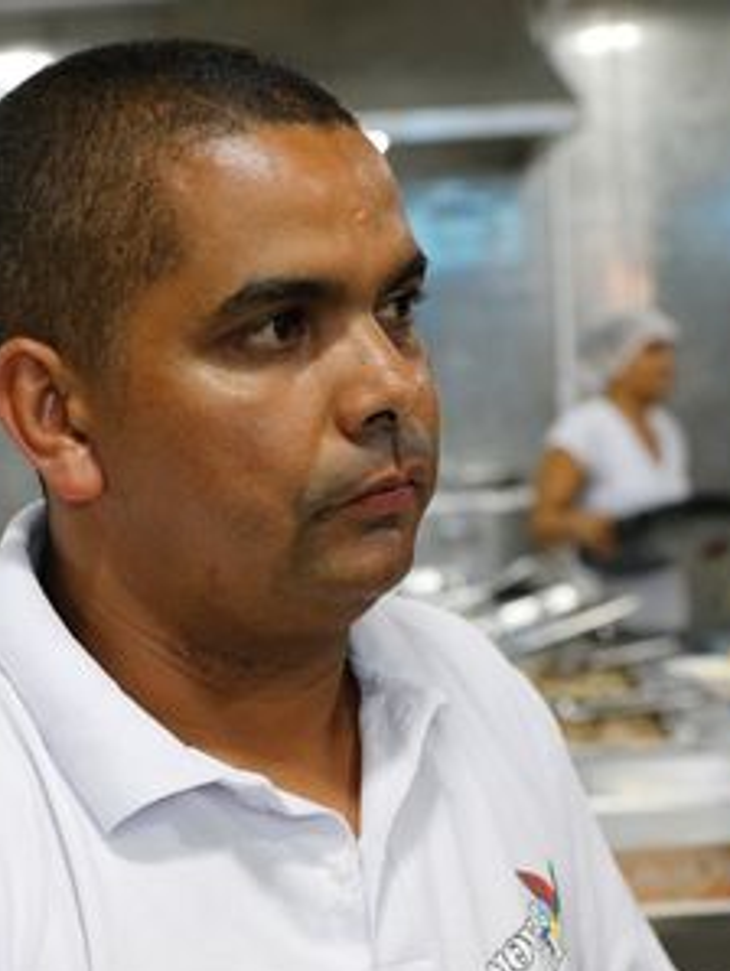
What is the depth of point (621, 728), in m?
2.697
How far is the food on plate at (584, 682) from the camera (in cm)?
292.4
